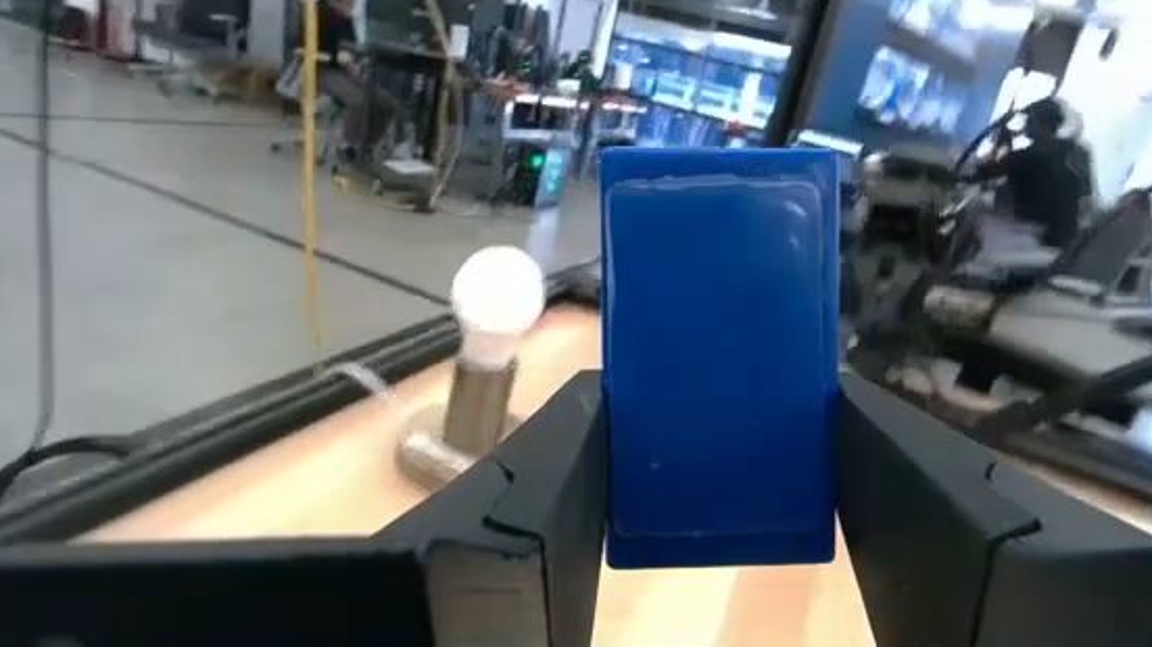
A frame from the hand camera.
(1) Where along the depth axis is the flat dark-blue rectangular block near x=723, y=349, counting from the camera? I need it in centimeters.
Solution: 9.7 centimeters
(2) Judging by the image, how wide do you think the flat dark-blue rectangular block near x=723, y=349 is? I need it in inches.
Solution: 1.3 inches
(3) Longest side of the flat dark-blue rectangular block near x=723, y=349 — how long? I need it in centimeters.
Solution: 6.0 centimeters
